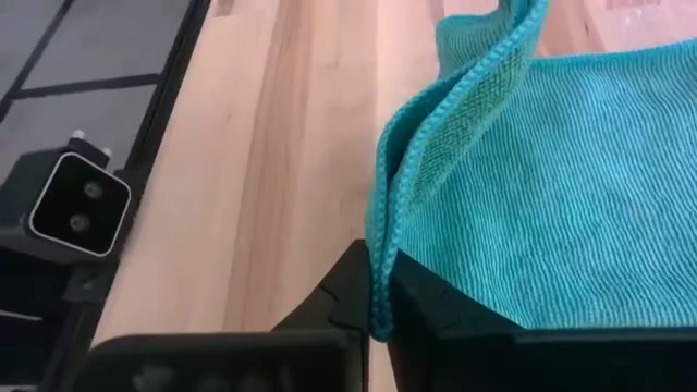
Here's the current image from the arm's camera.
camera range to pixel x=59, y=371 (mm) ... 170
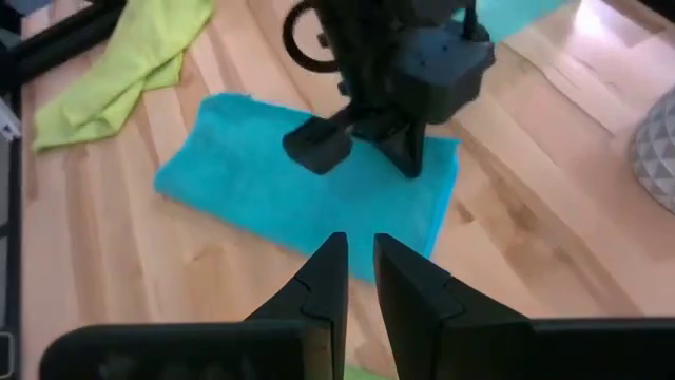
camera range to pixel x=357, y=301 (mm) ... 292
